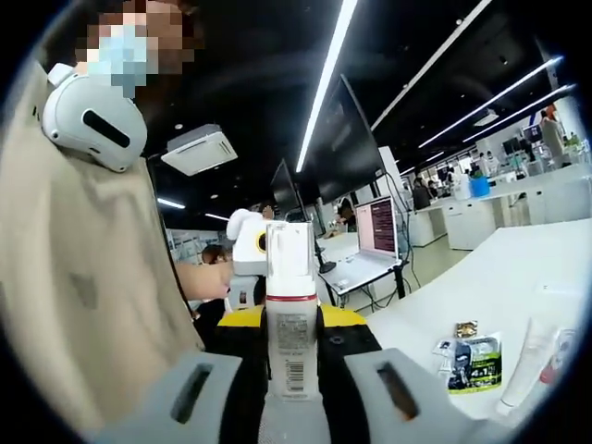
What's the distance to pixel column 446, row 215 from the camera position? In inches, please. Roughly 91.6 inches.
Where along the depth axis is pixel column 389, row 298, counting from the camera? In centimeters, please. Around 184.5 centimeters.
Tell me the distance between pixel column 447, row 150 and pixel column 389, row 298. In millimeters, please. Close to 4894 millimeters.
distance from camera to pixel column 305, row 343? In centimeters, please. It's roughly 9.5 centimeters from the lens.
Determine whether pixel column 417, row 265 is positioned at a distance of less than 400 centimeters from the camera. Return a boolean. true
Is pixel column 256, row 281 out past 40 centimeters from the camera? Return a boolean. false
